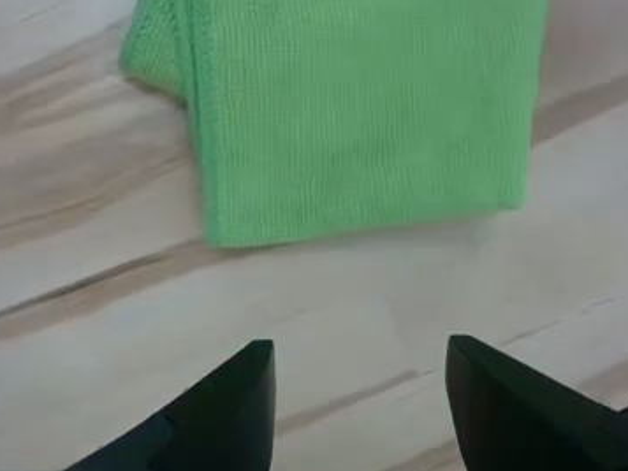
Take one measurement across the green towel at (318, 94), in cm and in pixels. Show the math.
Physical span ≈ 13.6 cm
Edge pixels: (175, 94), (535, 94)
Span in pixels = 535 − 175 = 360 px
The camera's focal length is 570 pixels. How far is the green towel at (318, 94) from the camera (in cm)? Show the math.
Distance from the camera = focal length × physical span / span in pixels = 570 × 13.6 / 360 = 21.5 cm
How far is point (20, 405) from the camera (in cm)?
21.4
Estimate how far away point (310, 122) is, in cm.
19.7
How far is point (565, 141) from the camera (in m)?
0.243
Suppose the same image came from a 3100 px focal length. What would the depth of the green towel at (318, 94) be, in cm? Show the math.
Distance from the camera = focal length × physical span / span in pixels = 3100 × 13.6 / 360 = 117.1 cm
